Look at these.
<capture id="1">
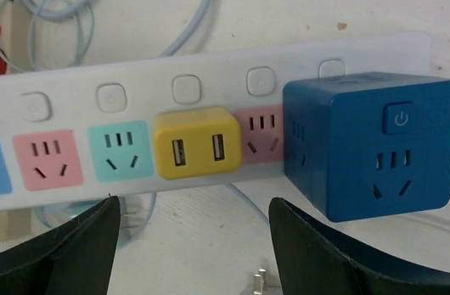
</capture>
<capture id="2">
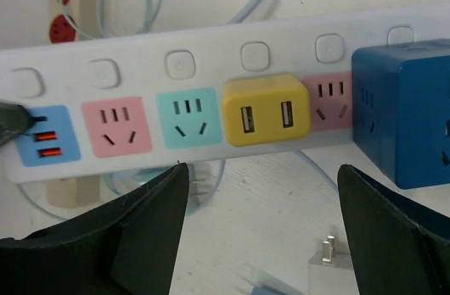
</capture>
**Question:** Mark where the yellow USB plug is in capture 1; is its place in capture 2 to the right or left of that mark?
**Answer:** right

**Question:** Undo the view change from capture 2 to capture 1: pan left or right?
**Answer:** left

